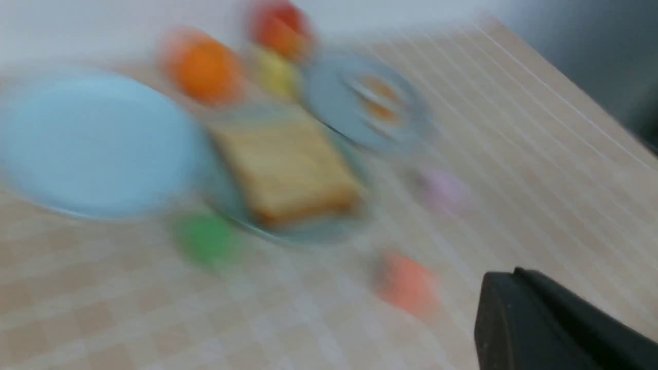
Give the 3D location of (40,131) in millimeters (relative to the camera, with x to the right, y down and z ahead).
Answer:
(-288, -59, 462)

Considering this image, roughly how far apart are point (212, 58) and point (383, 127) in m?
0.236

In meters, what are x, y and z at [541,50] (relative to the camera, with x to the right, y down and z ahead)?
(0.508, -0.341, 1.128)

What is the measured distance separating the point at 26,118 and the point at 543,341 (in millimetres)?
518

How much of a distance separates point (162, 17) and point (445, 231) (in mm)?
433

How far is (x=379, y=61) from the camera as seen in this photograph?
2.417 ft

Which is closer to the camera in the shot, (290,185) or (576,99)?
(290,185)

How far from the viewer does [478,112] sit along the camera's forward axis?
2.400 ft

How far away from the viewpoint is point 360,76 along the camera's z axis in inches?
26.62

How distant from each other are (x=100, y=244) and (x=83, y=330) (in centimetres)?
7.9

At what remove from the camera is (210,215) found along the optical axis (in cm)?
42.7

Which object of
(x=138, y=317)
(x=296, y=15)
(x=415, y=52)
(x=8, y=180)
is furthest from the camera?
(x=415, y=52)

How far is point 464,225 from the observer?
0.564 m

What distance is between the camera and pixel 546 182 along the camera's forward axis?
66.7 centimetres

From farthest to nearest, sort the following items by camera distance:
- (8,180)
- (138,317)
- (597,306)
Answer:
(597,306) > (8,180) > (138,317)

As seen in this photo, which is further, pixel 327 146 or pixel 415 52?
pixel 415 52

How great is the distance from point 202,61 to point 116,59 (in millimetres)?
119

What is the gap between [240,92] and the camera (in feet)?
1.941

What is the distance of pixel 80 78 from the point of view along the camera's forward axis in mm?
503

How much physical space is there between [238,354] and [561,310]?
338mm

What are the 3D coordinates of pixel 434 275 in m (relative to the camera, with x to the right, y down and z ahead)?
(0.111, 0.091, 0.502)

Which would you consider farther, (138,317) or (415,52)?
(415,52)

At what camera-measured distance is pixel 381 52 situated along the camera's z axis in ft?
2.482
